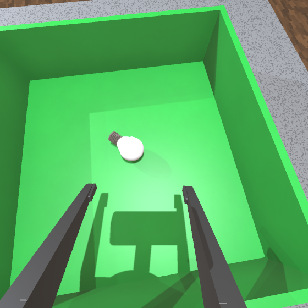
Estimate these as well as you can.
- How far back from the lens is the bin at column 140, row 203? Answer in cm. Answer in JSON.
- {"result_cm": 20.7}
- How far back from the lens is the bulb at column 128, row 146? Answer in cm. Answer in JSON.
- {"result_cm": 19.9}
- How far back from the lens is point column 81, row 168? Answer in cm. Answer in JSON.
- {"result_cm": 22.0}
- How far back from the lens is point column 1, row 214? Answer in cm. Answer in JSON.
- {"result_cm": 18.1}
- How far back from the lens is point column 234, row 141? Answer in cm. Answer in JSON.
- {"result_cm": 21.8}
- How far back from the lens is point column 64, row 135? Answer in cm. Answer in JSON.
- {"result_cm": 23.5}
